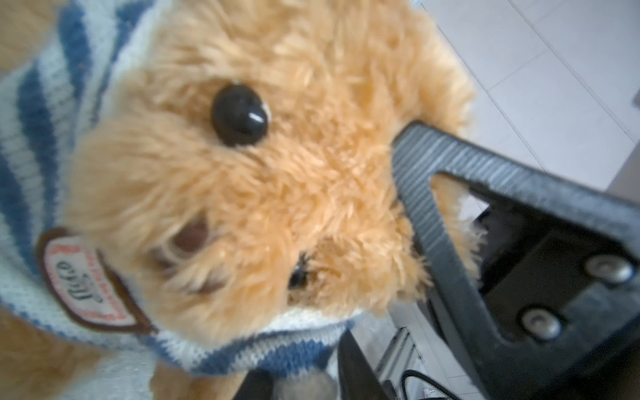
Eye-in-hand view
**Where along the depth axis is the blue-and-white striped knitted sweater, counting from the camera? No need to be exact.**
The depth is 6 centimetres.

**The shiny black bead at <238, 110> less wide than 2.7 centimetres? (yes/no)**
yes

